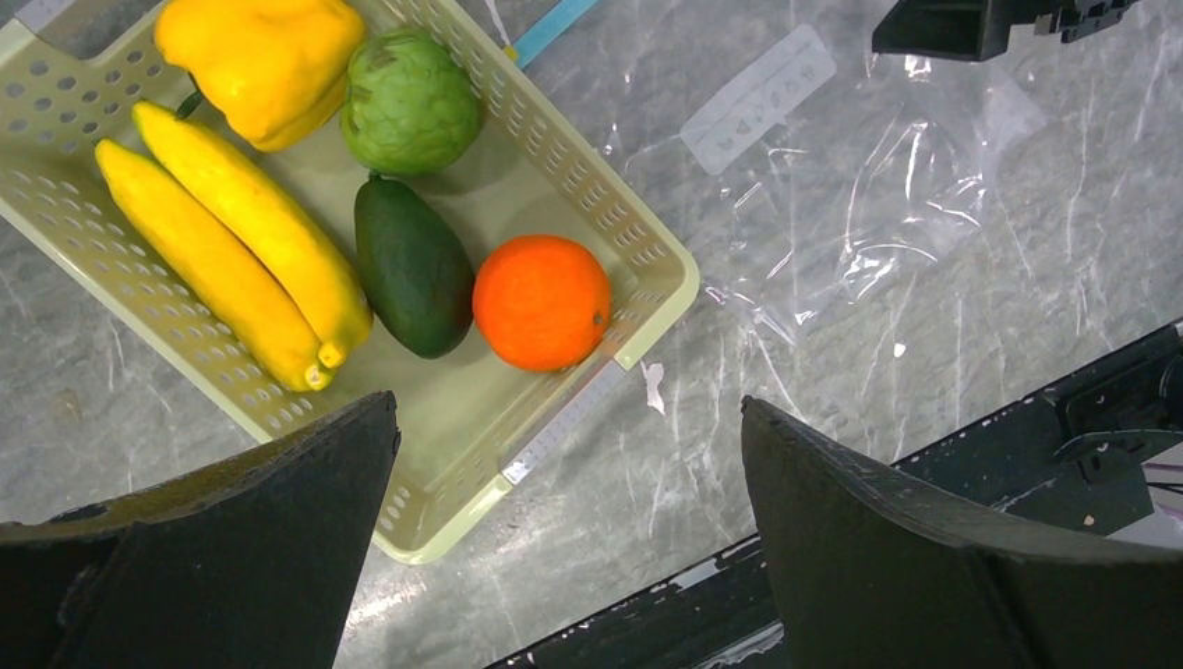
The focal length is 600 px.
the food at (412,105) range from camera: 291 mm
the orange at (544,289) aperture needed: 72 mm
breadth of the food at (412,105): 69 mm
